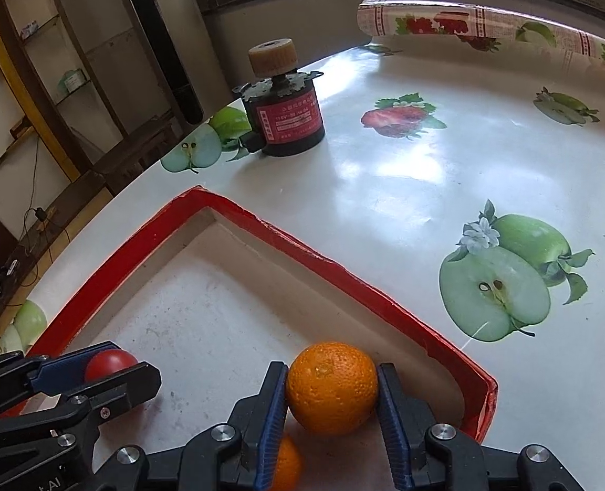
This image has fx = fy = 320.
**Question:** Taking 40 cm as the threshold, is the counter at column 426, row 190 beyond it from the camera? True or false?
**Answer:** False.

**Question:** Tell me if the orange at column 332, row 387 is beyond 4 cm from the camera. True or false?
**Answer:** True.

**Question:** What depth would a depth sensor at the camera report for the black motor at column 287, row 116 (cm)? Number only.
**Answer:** 23.3

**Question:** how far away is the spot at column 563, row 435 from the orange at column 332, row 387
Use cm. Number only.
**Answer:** 10.4

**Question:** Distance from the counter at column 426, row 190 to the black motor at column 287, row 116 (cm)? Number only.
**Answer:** 11.6

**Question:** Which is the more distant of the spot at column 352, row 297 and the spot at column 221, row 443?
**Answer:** spot at column 352, row 297

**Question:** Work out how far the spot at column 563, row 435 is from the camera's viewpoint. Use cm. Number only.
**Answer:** 8.3

